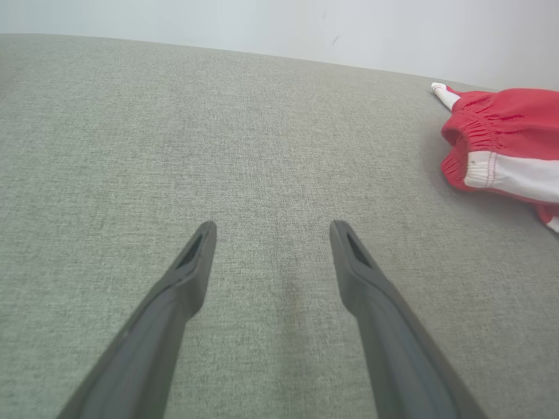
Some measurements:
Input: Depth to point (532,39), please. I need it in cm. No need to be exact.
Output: 63 cm
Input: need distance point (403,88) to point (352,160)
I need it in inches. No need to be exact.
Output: 8 in
